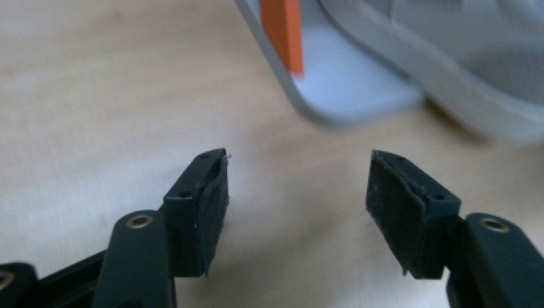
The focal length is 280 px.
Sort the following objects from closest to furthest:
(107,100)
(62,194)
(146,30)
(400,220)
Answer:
(400,220) → (62,194) → (107,100) → (146,30)

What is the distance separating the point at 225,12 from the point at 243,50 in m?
0.03

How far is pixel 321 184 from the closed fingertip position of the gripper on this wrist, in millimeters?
20

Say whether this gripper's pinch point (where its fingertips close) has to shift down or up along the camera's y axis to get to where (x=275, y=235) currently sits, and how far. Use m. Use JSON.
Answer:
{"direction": "down", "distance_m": 0.027}

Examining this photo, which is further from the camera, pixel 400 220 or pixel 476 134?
pixel 476 134

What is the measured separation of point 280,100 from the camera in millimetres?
144

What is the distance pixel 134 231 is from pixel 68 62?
0.12 metres

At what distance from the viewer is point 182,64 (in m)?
0.14

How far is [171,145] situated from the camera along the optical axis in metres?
0.12

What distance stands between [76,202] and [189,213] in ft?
0.22

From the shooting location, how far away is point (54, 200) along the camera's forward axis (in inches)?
4.16

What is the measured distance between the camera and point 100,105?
0.13m

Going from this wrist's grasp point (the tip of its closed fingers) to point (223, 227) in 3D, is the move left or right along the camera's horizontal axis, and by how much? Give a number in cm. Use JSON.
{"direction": "left", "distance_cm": 2.9}

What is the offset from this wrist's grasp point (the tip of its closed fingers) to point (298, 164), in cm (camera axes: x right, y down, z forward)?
(0.2, -0.1, 1.7)

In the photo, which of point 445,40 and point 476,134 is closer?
point 445,40

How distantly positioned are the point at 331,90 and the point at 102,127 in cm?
10.8

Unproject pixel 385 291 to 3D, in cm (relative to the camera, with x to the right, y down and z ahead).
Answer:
(4.6, 5.5, 11.0)

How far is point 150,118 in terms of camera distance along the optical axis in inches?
5.03

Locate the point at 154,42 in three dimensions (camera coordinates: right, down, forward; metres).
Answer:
(-0.062, -0.059, 0.149)

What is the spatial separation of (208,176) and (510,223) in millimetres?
75

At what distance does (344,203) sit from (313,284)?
0.122 ft

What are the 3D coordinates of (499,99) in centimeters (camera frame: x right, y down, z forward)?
(9.7, -2.3, 11.7)

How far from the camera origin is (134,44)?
14.6 centimetres

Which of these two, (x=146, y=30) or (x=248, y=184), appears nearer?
(x=248, y=184)

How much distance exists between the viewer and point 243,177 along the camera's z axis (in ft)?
0.40

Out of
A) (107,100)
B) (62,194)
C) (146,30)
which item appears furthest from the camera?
(146,30)

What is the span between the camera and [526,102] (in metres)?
0.11
